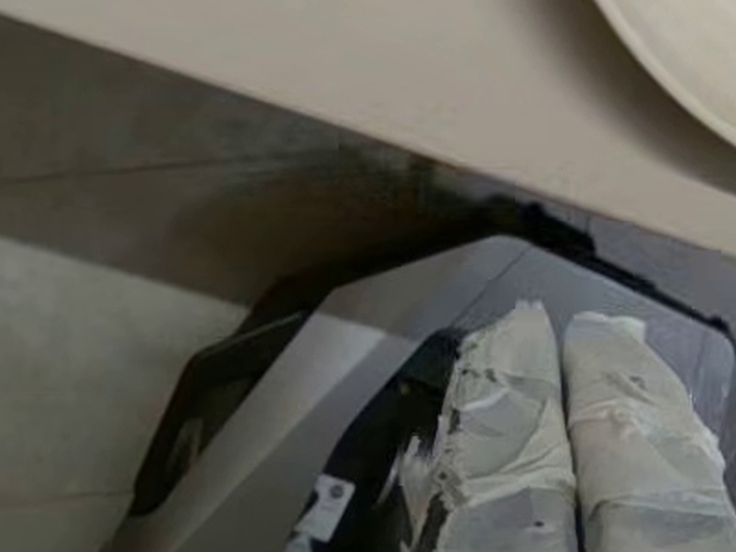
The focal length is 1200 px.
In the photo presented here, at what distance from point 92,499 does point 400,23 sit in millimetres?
1094

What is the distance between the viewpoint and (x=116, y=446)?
4.124 feet

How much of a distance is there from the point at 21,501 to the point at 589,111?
43.83 inches

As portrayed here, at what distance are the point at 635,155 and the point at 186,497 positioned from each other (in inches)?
31.55

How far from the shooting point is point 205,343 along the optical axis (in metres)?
1.231

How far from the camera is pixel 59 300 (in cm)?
120.7

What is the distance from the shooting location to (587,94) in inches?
10.66

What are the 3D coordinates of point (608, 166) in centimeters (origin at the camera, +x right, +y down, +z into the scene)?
(5.6, -2.5, 27.6)

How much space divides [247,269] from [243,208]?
62mm

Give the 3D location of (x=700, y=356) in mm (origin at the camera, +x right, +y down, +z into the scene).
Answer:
(283, 68, 990)

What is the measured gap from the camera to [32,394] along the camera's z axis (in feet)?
4.040

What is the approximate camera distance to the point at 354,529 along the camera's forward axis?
3.534ft

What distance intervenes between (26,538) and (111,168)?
0.414 meters

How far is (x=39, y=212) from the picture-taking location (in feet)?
3.868

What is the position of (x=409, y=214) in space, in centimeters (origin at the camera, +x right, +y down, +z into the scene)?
(4.5, -5.9, 122.0)

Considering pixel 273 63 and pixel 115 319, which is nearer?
pixel 273 63

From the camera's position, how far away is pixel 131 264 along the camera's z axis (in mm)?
1203

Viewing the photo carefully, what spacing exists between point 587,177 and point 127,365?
100.6cm

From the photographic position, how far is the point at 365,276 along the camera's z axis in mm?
984
